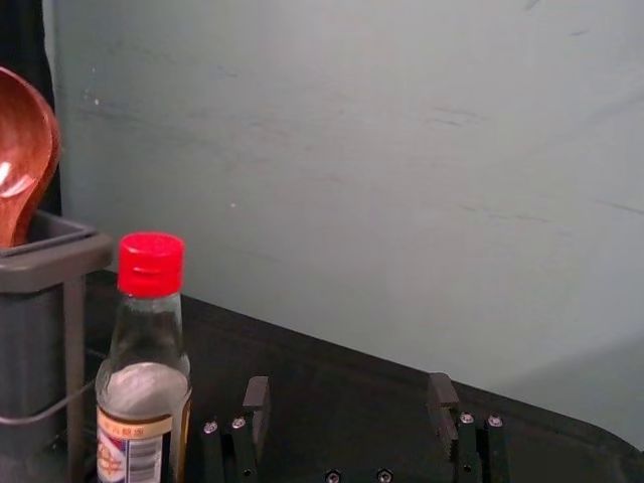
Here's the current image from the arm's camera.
| camera-to-bottle at (147, 352) distance (cm) | 19.4 |
| depth reading for the spot at pixel (418, 284) (cm) | 73.6 |
| the spot at pixel (182, 103) or the spot at pixel (369, 16) in front | spot at pixel (369, 16) |
| the spot at pixel (429, 95) observed depth (cm) | 64.7 |
| estimated depth of the spot at pixel (354, 392) (cm) | 38.1 |
| the bottle at (147, 352)–the spot at pixel (476, 185) distance (cm) | 60.4 |
| more remote of the spot at pixel (356, 423) and the spot at pixel (476, 185) | spot at pixel (476, 185) |
| Euclidean distance the spot at pixel (429, 95) to the spot at pixel (354, 392) (cm) | 49.1 |
